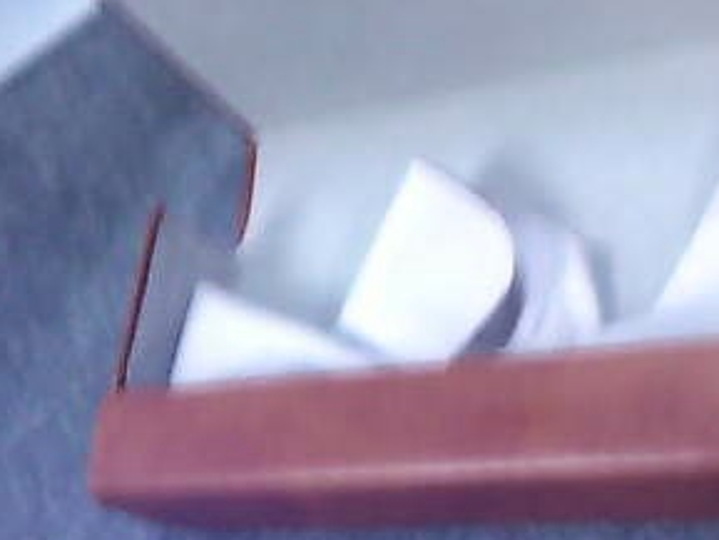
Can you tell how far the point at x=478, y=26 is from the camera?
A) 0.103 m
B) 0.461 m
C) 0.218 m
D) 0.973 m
C)

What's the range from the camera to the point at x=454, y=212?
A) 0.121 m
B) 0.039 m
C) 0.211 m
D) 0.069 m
C)

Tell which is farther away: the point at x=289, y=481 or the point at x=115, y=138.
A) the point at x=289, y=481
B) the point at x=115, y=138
B)

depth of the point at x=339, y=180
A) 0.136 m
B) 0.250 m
B)

